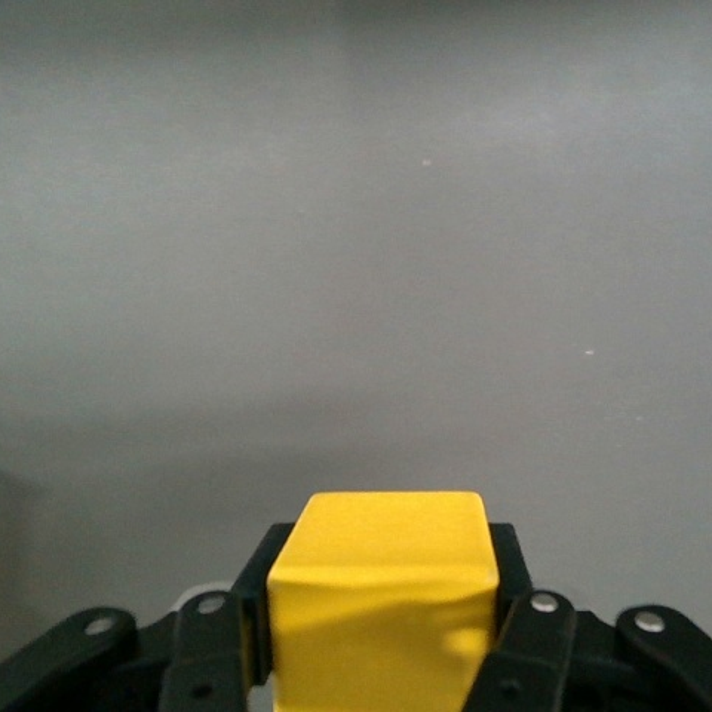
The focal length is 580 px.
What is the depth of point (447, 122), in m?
0.503
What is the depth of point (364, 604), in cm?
12.3
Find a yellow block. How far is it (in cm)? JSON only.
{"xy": [386, 577], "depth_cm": 12.3}
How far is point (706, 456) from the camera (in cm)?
57.5
